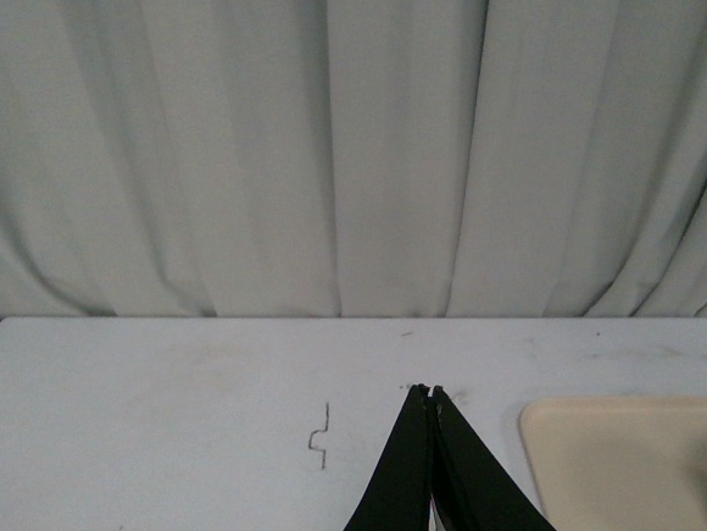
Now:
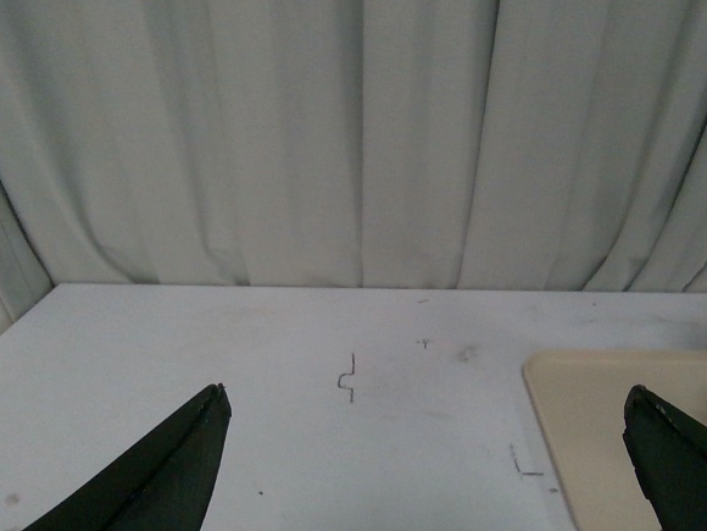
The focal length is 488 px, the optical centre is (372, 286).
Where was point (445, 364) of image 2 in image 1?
hidden
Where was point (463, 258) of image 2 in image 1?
[452, 285]
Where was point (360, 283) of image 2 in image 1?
[338, 313]
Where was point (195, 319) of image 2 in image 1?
[152, 360]
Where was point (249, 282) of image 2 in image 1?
[215, 313]
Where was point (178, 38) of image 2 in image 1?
[108, 46]
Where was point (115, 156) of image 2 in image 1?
[49, 182]
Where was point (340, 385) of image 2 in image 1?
[311, 445]
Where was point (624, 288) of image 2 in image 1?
[632, 313]
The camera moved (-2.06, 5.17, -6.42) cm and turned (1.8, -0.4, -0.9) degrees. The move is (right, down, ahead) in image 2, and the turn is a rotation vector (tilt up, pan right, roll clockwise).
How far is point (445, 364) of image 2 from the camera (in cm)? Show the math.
Match in image 1: hidden, so can't triangulate
Estimated depth ~ 49.9 cm
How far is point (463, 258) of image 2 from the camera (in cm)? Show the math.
Match in image 1: (452, 285)
Lens distortion: small
Corrected for the turn = (452, 285) rotated by (-1.8, 0.4, 0.9) degrees = (455, 302)
Shift in y = 302 - 258 = 44 px
Pixels from centre = 302 - 286 = 16 px
Depth = (focal length * move down - pixels from centre * move ahead) / shift = (488 * 5.17 - 16 * (-6.42)) / 44 = (2522.96 - (-102.72)) / 44 = 2625.68 / 44 = 59.7 cm
